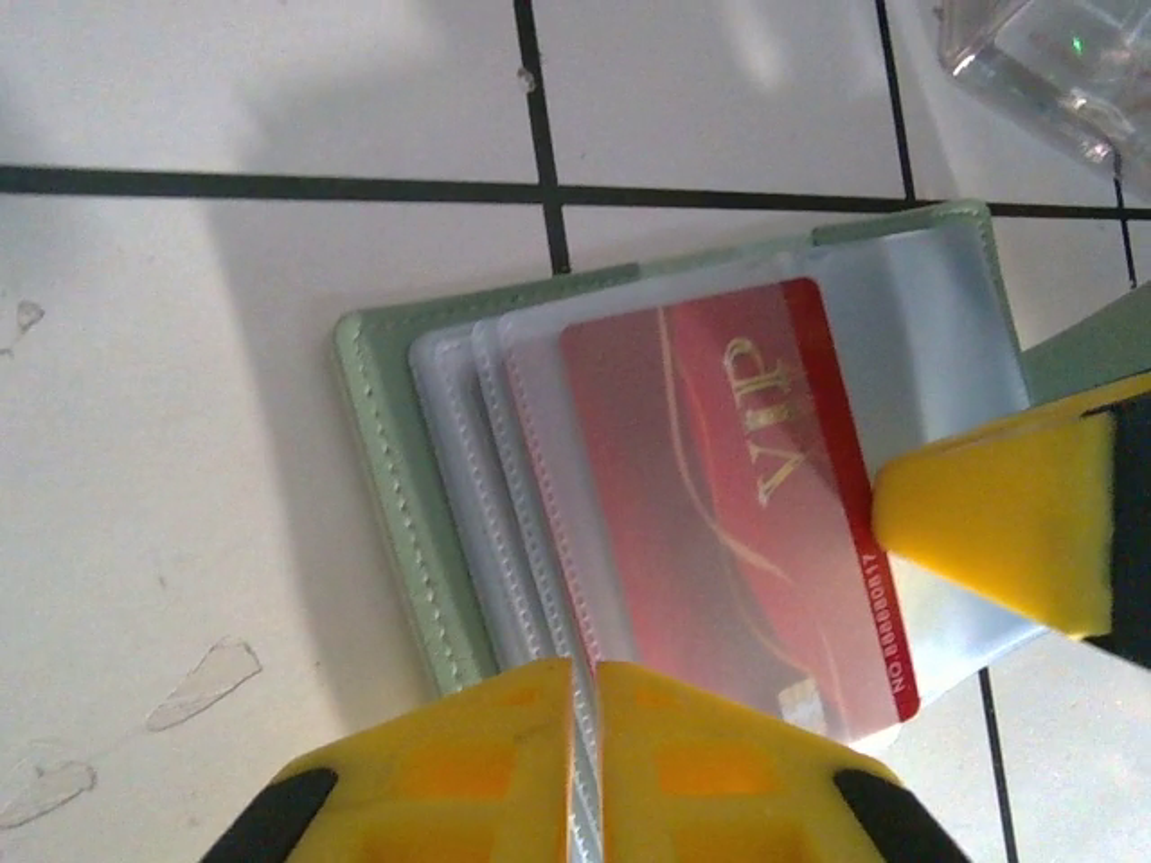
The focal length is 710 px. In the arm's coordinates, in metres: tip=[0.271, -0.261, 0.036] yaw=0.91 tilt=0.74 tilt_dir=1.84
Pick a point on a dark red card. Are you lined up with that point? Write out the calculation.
Dark red card: at (732, 486)
Where the gripper would land if lowered vertically: (501, 657)
Offset right in the image ≈ 0.035 m
Offset up in the image ≈ 0.028 m
Image right, in the arm's axes = (cos(yaw), sin(yaw)) = (cos(0.91), sin(0.91)) = (0.614, 0.790)
Image up, in the arm's axes = (-sin(yaw), cos(yaw)) = (-0.790, 0.614)
Move = offset right × image right + offset up × image up = 0.035 × (0.614, 0.790) + 0.028 × (-0.790, 0.614) = (-0.001, 0.045) m
Goal = tip + move = (0.271, -0.261) + (-0.001, 0.045) = (0.270, -0.216) m
Distance to move = √((-0.001)² + 0.045²) = 0.045 m
Lined up (within 0.02 m)? 0.045 ≥ 0.02, so no
